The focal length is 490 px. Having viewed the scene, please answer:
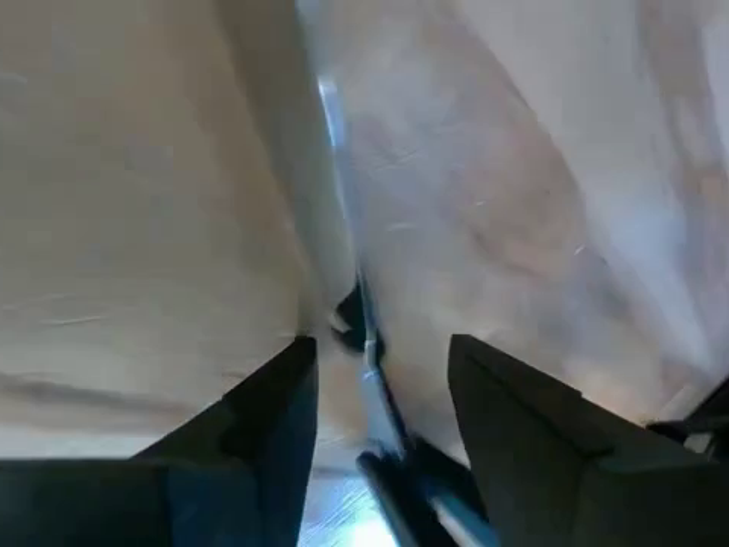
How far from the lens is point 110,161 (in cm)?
6.6

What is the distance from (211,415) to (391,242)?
0.055 m

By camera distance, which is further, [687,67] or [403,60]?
[687,67]

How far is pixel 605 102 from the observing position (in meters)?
0.121

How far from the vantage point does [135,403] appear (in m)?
0.089

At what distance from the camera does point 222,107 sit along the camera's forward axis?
6.9 cm

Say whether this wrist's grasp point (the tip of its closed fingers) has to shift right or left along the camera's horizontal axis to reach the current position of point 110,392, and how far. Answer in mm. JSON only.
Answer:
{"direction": "left", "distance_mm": 52}

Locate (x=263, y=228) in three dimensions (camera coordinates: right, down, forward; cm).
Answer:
(-1.7, -0.8, 8.4)

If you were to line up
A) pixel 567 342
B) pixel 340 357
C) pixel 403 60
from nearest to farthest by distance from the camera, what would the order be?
pixel 403 60 → pixel 340 357 → pixel 567 342

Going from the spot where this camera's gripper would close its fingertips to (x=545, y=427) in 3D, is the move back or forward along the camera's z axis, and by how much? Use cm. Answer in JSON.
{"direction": "back", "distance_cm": 4.2}

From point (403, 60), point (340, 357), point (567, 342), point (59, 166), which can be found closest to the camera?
point (59, 166)

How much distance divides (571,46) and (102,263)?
0.100m

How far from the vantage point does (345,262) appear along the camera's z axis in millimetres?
100

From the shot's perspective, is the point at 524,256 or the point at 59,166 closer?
the point at 59,166

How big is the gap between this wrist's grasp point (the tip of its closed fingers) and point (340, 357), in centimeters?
1.3

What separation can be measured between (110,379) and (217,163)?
4.4 cm

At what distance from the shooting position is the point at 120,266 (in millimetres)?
74

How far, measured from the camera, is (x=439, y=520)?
0.140 meters

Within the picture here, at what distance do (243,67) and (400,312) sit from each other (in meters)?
0.069

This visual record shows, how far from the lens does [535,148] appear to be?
11.6 centimetres

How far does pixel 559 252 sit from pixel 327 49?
100 millimetres

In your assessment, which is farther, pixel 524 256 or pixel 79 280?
pixel 524 256

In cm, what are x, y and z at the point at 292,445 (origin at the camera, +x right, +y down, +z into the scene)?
(-1.1, 2.5, 7.1)

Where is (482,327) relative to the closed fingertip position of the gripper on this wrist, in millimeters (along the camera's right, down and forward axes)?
(28, -3, 36)

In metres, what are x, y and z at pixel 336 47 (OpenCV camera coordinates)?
(-0.004, -0.035, 0.075)

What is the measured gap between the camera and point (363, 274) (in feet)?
0.348

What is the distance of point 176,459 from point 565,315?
0.484 ft
